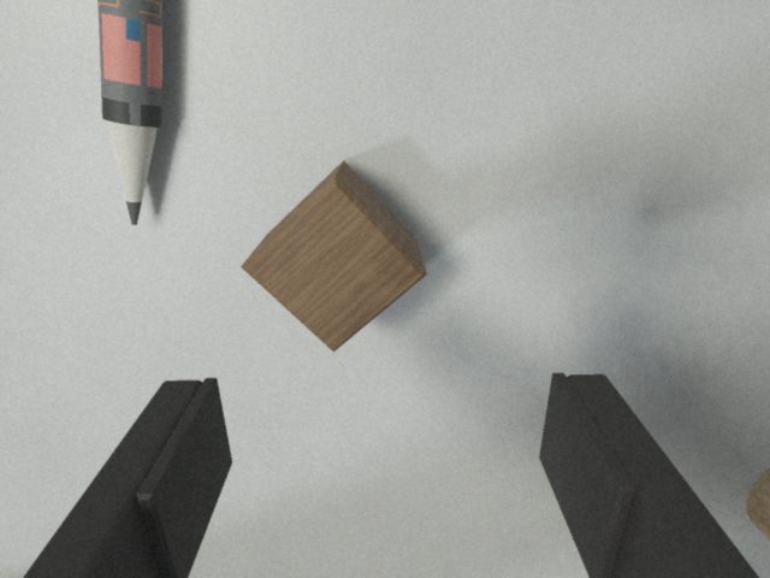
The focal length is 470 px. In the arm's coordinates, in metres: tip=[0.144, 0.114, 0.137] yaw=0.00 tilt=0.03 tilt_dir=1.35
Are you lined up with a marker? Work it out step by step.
Marker: pixel (131, 88)
Where the gripper would land: (382, 290)
Gap right in the image ≈ -0.079 m
Gap up in the image ≈ 0.060 m
Image right, in the arm's axes = (cos(yaw), sin(yaw)) = (cos(0.00), sin(0.00)) = (1.000, 0.000)
Image up, in the arm's axes = (-sin(yaw), cos(yaw)) = (0.000, 1.000)
Move = gap right · image right + gap up · image up = -0.079 · (1.000, 0.000) + 0.060 · (0.000, 1.000) = (-0.079, 0.060) m
New position = tip + move = (0.144, 0.114) + (-0.079, 0.060) = (0.065, 0.174) m
Distance to move = √((-0.079)² + 0.060²) = 0.099 m
Lined up (within 0.02 m)? 0.099 ≥ 0.02, so no
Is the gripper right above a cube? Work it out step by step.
Cube: pixel (337, 258)
Where the gripper would land: (382, 290)
Gap right in the image ≈ -0.014 m
Gap up in the image ≈ 0.011 m
Image right, in the arm's axes = (cos(yaw), sin(yaw)) = (cos(0.00), sin(0.00)) = (1.000, 0.000)
Image up, in the arm's axes = (-sin(yaw), cos(yaw)) = (0.000, 1.000)
Move = gap right · image right + gap up · image up = -0.014 · (1.000, 0.000) + 0.011 · (0.000, 1.000) = (-0.014, 0.011) m
New position = tip + move = (0.144, 0.114) + (-0.014, 0.011) = (0.130, 0.125) m
Distance to move = √((-0.014)² + 0.011²) = 0.018 m
Lined up (within 0.02 m)? 0.018 < 0.02, so yes
